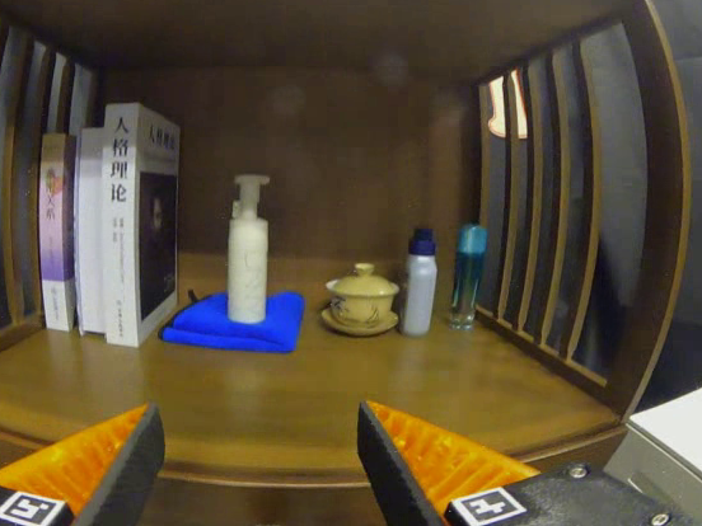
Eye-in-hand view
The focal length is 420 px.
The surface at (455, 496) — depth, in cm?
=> Close to 8.7cm.
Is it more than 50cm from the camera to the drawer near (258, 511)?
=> No
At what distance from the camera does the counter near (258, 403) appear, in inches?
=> Roughly 11.4in.
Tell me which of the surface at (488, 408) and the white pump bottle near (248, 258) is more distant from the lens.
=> That would be the white pump bottle near (248, 258).
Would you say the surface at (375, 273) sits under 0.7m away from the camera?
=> Yes
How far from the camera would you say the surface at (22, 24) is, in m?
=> I'd say 0.230m.
